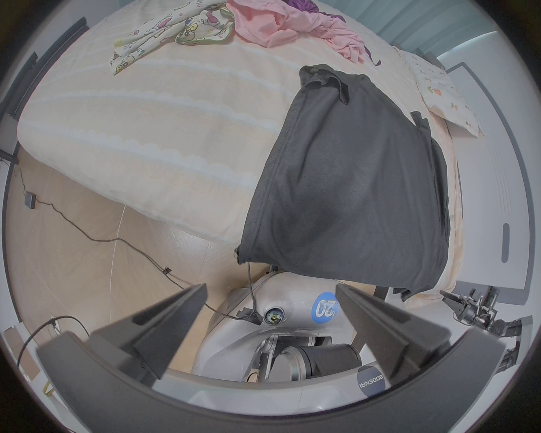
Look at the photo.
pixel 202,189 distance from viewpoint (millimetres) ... 142
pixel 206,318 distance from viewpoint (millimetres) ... 539
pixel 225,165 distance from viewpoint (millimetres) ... 147
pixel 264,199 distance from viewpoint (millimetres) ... 154
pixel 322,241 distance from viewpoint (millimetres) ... 173
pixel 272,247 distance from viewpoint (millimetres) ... 163
